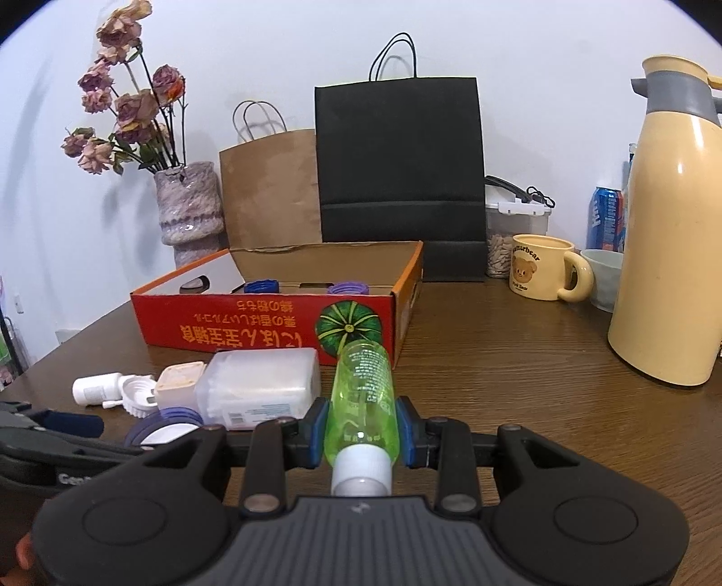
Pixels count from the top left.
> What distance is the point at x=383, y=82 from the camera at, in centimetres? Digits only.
41.1
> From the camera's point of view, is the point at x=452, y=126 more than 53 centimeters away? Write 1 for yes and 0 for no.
0
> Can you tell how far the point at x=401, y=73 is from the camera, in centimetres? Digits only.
48.2
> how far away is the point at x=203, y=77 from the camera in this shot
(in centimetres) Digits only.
51.7
